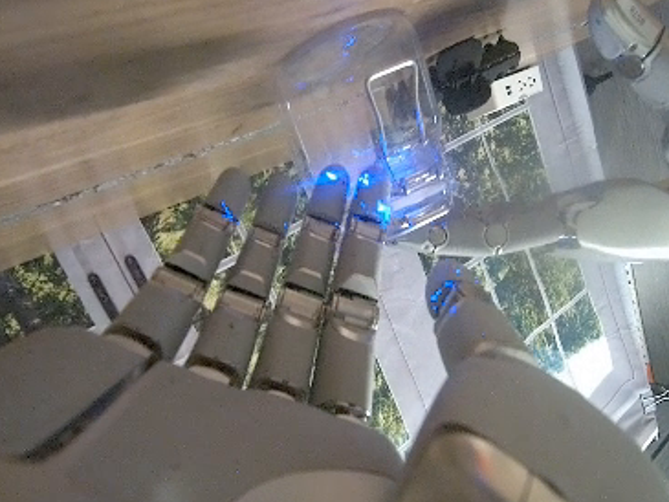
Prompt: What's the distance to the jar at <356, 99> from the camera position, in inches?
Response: I'd say 7.7 in.

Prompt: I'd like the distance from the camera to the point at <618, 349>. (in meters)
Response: About 0.946 m.

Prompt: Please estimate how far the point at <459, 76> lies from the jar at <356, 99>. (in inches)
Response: The distance is about 6.8 in.

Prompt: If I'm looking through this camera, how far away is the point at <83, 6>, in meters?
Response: I'd estimate 0.104 m.

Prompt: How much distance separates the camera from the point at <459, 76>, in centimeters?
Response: Roughly 33.2 cm.

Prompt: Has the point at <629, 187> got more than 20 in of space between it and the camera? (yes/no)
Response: no

